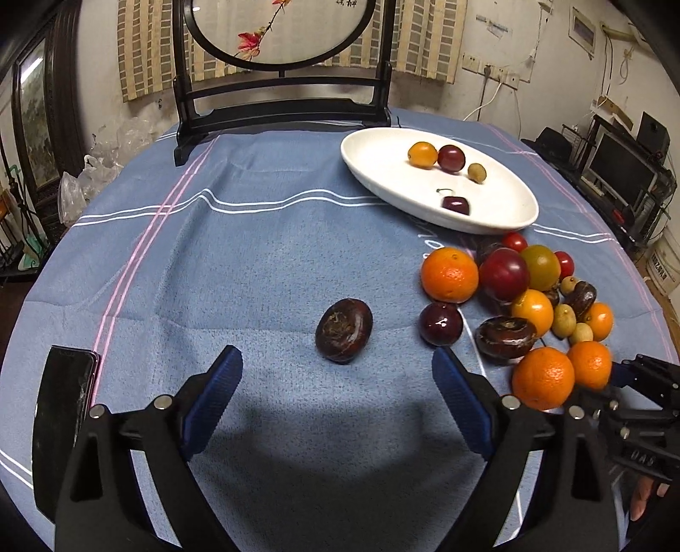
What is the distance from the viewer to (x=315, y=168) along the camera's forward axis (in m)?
0.307

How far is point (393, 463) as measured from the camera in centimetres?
10.8

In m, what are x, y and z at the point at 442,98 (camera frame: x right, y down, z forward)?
(0.477, -0.812, 0.894)

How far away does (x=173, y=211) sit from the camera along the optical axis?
0.776ft

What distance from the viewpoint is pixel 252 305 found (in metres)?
0.168

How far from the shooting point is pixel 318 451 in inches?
4.40

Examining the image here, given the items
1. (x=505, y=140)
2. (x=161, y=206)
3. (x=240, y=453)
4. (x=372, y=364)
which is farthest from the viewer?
(x=505, y=140)

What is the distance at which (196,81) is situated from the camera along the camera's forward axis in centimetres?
65.6

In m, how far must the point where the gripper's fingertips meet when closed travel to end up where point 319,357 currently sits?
0.023

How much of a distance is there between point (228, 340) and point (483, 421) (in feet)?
0.464

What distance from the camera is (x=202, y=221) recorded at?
0.217 meters

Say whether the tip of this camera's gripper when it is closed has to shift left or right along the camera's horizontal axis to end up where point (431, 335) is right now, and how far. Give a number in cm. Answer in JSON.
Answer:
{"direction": "right", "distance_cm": 5.7}

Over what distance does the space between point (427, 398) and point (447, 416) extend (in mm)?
17

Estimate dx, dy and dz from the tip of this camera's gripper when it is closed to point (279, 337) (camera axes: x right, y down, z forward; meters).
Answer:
(-0.034, 0.001, 0.023)

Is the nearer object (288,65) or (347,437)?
(347,437)

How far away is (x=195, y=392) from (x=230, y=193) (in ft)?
0.770

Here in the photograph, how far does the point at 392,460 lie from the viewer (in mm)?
109

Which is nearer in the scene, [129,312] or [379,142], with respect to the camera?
[129,312]

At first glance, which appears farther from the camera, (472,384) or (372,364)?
(372,364)

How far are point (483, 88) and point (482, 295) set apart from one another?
124.3cm

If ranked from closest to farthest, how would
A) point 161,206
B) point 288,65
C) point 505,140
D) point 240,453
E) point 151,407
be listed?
point 151,407, point 240,453, point 161,206, point 288,65, point 505,140

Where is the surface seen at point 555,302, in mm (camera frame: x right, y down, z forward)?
(189, 20, 165)

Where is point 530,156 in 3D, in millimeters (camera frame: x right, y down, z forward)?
(465, -294, 445)

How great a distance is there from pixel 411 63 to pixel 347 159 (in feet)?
2.711

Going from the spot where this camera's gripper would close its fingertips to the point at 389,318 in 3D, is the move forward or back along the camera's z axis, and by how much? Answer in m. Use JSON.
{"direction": "forward", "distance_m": 0.039}

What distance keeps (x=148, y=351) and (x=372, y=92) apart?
3.816ft

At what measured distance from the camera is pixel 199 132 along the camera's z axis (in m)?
0.359
